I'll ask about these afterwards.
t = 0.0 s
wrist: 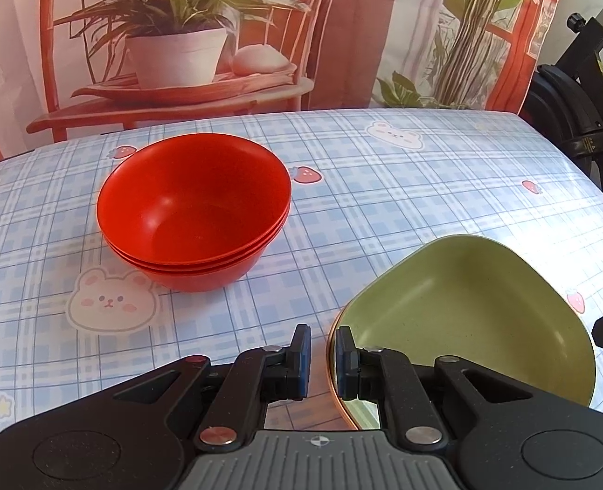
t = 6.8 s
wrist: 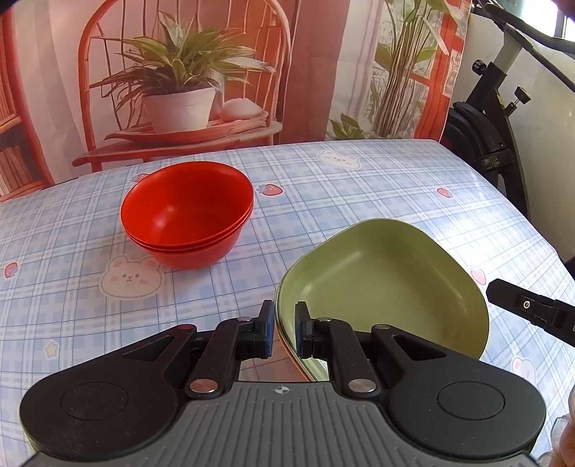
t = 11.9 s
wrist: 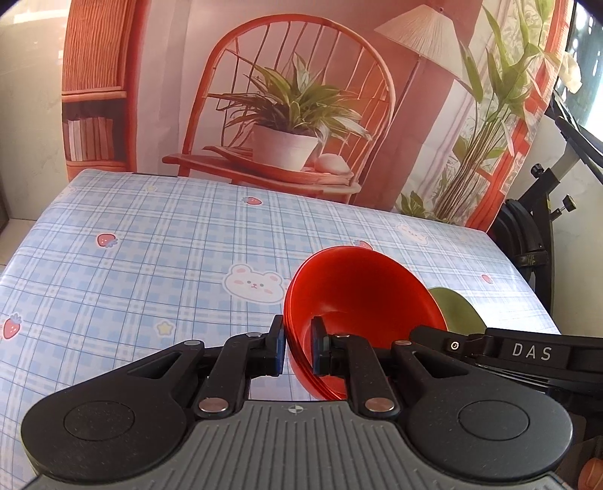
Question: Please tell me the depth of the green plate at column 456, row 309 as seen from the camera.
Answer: about 30.0 centimetres

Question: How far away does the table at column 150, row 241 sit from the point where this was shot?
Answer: about 30.6 centimetres

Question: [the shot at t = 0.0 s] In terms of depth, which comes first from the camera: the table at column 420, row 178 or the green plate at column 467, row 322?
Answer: the green plate

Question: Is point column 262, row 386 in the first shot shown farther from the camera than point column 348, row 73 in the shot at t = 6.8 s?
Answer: nope

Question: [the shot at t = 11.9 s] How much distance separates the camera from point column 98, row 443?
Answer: about 3.8 centimetres

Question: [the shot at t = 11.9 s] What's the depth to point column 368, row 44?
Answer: about 42.3 centimetres

